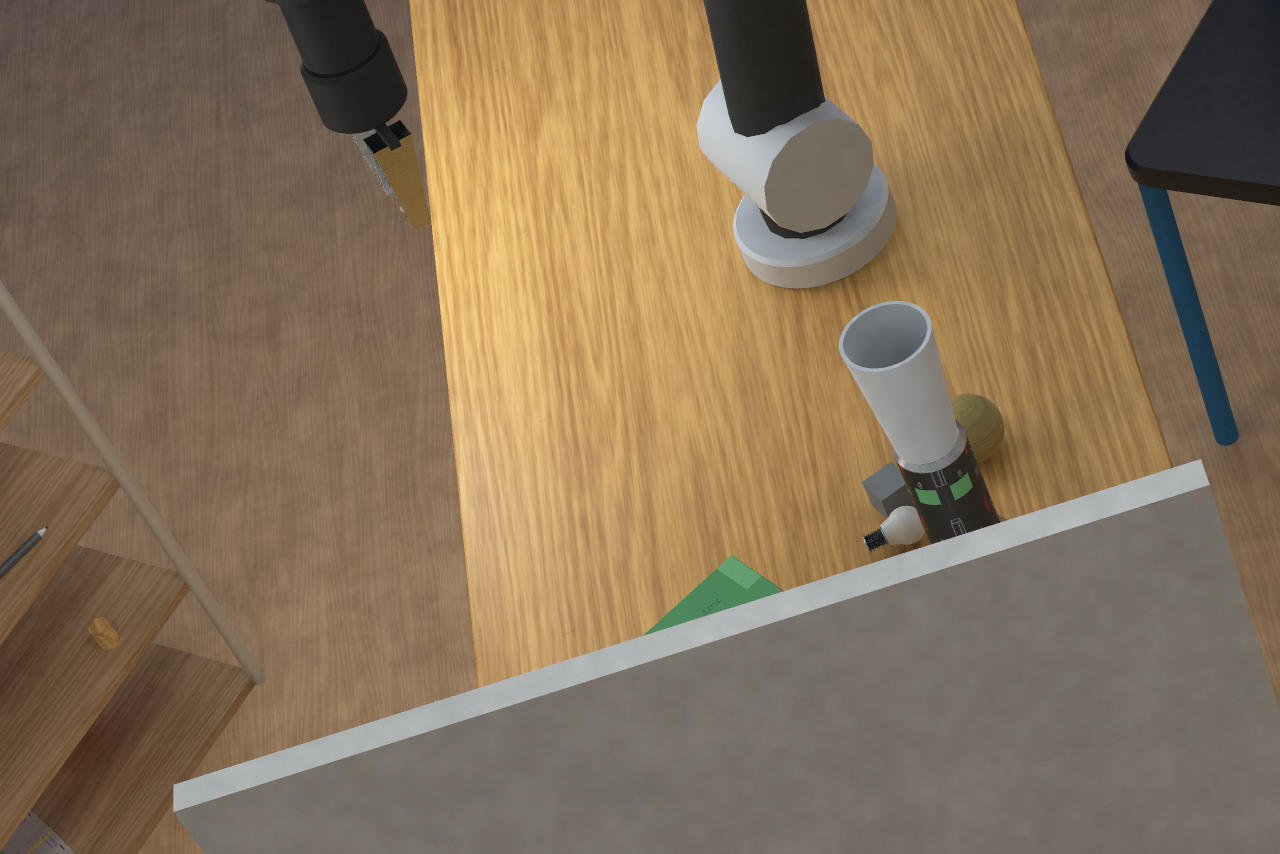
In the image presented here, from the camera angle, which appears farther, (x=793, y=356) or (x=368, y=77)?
(x=793, y=356)

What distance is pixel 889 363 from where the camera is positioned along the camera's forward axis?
2193 mm

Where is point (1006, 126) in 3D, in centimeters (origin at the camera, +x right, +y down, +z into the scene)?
(32.7, -26.9, 280.8)

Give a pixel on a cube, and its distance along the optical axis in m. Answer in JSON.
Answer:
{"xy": [887, 490], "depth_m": 2.519}

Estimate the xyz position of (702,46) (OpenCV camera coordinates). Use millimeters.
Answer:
(60, -367, 3030)

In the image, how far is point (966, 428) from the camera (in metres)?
2.508

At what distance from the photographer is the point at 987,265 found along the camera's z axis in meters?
2.697

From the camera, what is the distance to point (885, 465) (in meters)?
2.579

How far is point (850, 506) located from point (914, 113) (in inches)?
18.42

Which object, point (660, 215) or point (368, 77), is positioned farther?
point (660, 215)

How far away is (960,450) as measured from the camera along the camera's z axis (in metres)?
2.202

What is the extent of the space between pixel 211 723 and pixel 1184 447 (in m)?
1.243

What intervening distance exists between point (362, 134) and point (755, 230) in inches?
15.99

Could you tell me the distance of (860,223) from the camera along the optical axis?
2.733 metres

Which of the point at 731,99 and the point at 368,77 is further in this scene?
the point at 731,99

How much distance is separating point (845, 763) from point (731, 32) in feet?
3.081

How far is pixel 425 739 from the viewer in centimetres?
176.4

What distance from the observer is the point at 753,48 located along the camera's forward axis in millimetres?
2604
